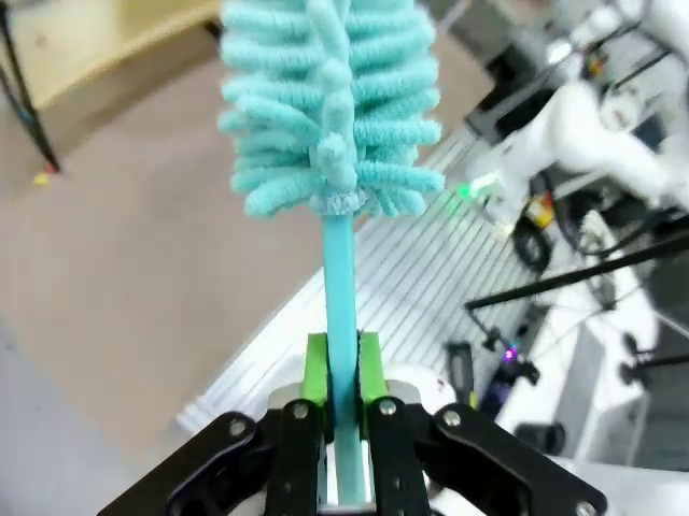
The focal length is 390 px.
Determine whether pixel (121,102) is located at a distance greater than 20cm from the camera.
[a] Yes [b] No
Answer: a
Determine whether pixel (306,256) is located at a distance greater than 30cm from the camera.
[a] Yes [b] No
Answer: a
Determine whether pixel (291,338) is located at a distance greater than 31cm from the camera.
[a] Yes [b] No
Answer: a
